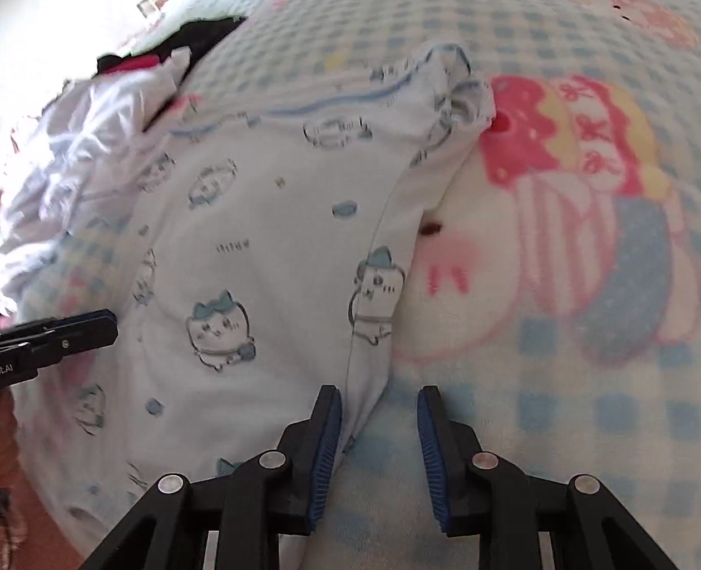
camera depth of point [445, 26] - 22.4 cm
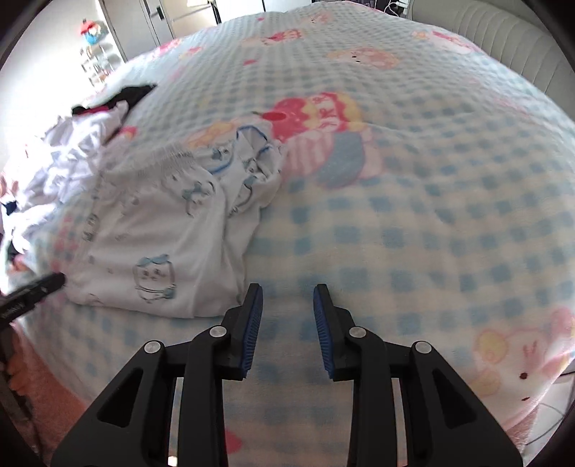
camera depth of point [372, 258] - 13.6 cm
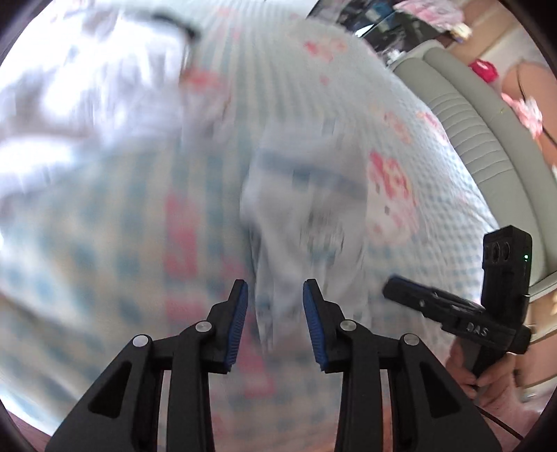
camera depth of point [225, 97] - 23.9 cm
